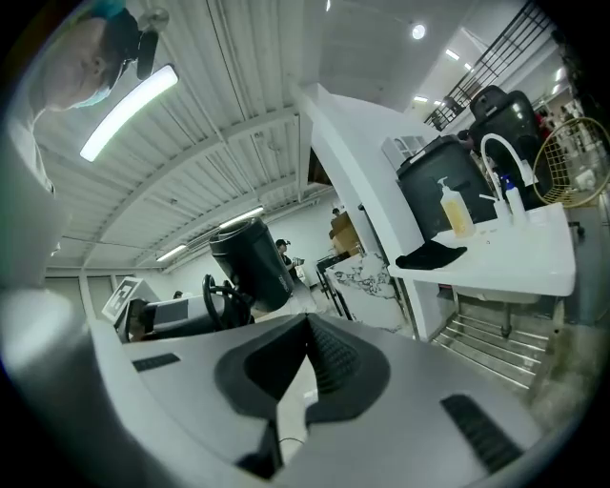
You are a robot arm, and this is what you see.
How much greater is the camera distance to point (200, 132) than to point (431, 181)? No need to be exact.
Around 58cm.
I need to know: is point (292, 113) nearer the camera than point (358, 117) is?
Yes.
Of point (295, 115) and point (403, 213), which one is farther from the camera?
Point (295, 115).
